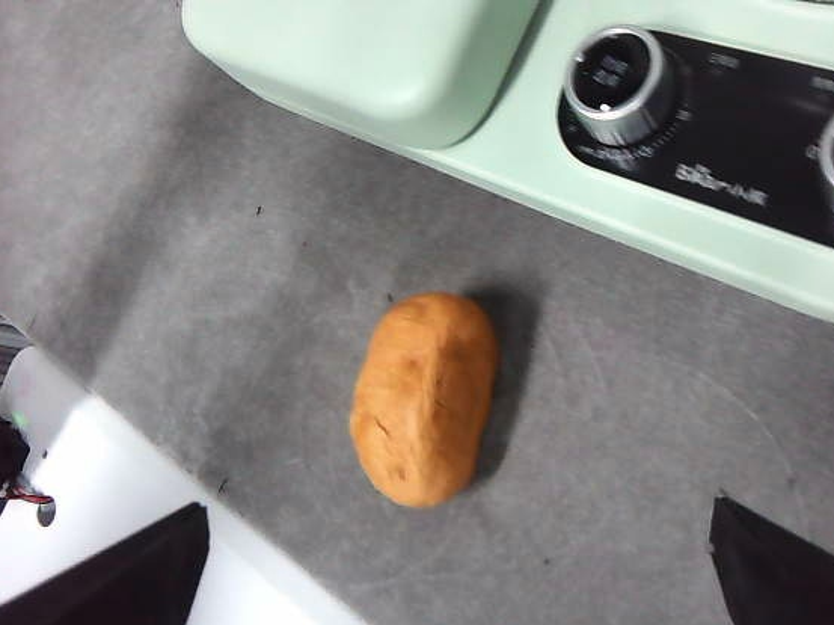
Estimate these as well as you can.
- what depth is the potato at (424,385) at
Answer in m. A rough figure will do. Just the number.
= 0.27
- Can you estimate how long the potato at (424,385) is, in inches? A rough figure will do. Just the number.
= 4
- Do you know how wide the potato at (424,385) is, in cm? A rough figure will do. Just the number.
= 6
